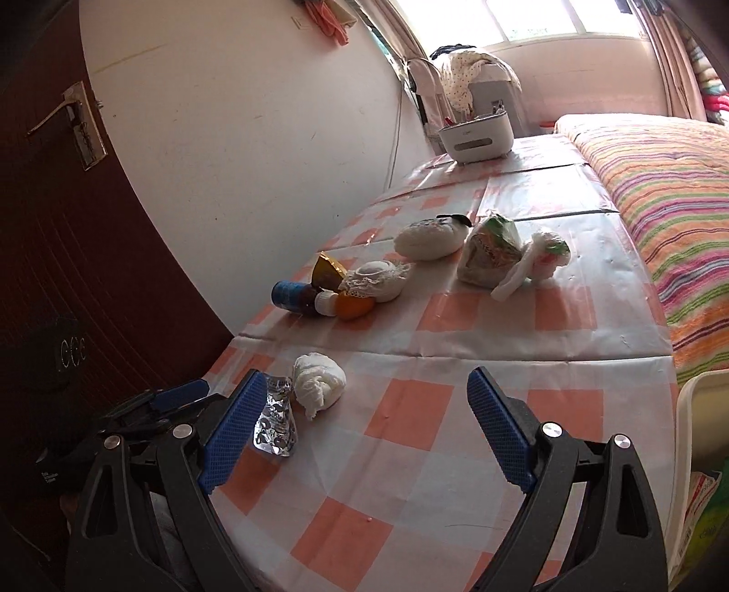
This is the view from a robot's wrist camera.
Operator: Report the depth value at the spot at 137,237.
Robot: 320 millimetres
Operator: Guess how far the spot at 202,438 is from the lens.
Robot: 67 millimetres
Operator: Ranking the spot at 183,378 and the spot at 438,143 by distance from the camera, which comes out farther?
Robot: the spot at 438,143
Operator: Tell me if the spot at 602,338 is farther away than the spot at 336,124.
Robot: no
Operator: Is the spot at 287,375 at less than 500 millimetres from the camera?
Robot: yes
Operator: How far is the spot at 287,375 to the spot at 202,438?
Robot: 239 millimetres
